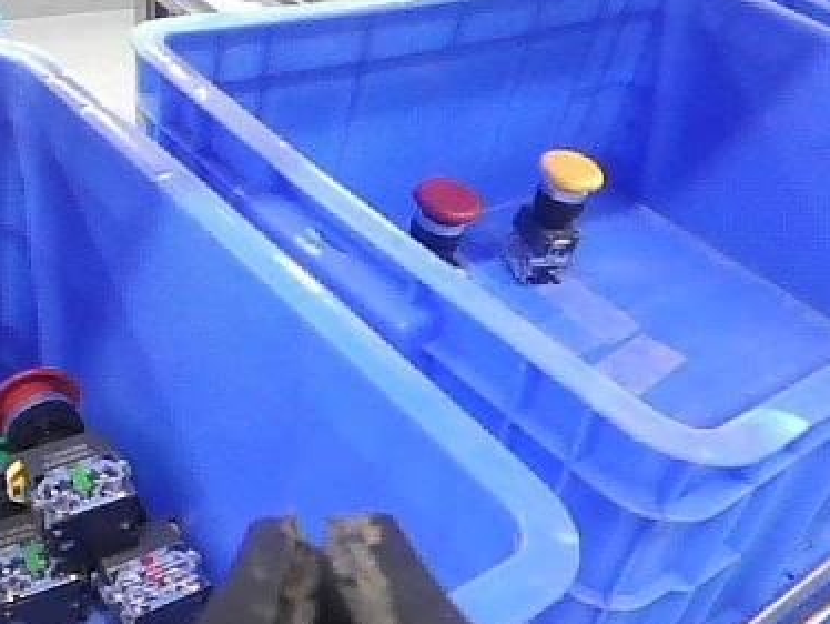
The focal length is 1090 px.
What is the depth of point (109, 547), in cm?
40.6
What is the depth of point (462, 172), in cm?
66.2
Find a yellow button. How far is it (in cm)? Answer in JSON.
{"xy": [569, 169], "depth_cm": 64.7}
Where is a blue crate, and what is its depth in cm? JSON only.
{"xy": [702, 440], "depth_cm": 32.0}
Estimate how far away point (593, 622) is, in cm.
37.1
